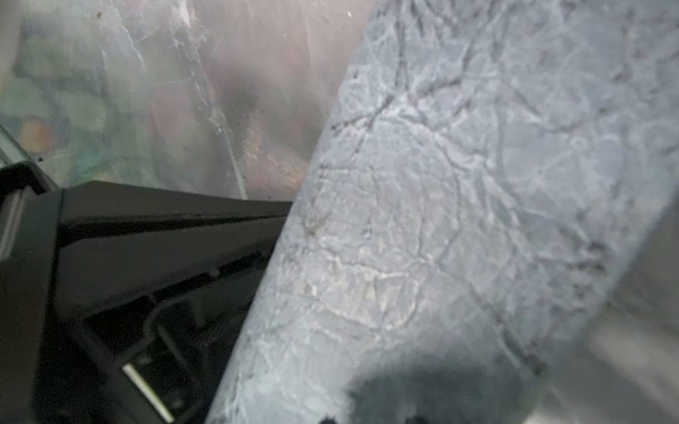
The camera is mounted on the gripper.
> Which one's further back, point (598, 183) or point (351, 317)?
Point (351, 317)
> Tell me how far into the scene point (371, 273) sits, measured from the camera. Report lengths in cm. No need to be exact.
10 centimetres
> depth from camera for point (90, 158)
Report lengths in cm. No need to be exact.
27 centimetres
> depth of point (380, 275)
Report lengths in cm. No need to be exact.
10 centimetres
